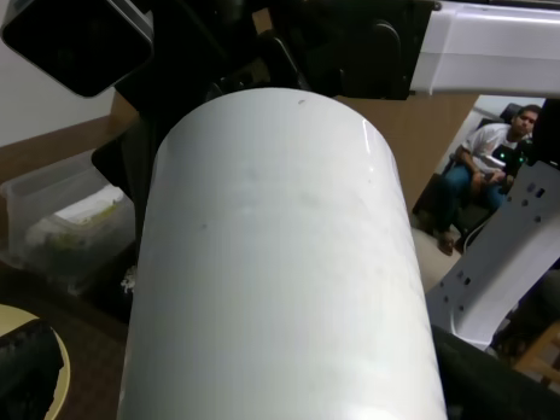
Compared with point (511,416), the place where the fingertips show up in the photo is higher.
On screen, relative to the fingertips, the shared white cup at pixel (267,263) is higher.
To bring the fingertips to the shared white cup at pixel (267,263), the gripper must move 0.01 m to the right, 0.03 m up and 0.01 m back.
